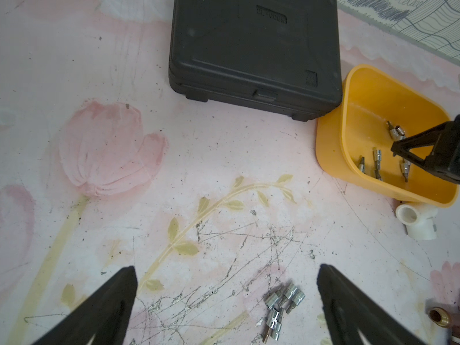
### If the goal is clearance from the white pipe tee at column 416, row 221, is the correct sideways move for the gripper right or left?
left

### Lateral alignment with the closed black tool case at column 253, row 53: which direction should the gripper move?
right

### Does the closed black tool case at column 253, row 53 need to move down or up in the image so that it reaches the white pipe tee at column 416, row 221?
down

